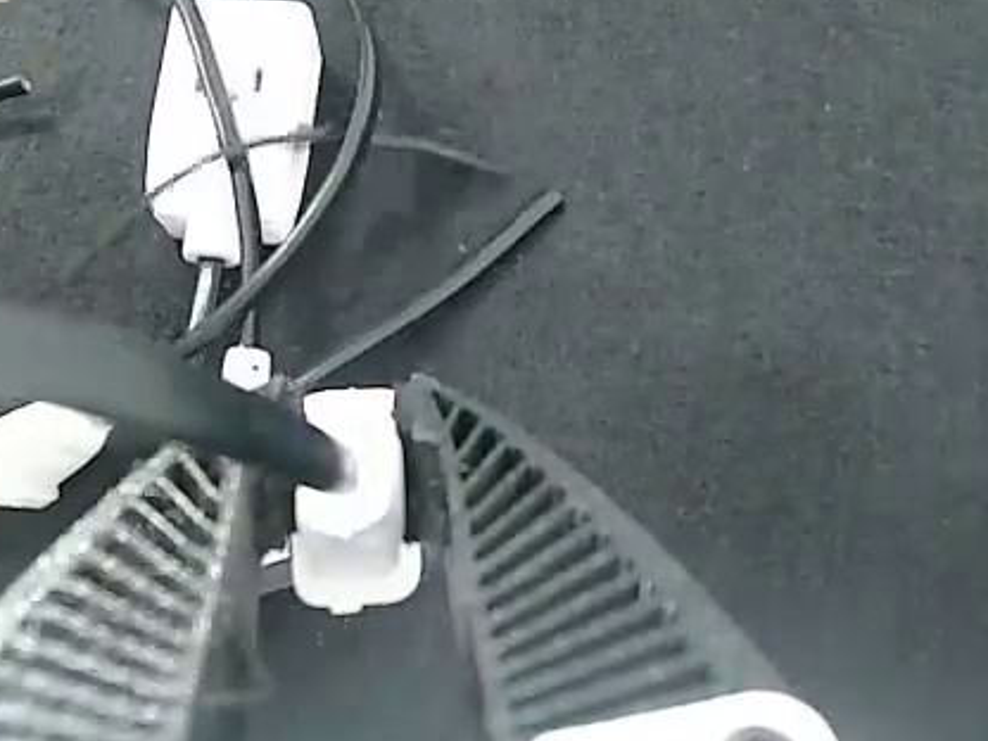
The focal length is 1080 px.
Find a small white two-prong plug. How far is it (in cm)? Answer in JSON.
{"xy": [357, 556], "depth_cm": 12.0}
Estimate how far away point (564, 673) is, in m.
0.086
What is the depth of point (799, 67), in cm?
24.0
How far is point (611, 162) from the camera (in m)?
0.233
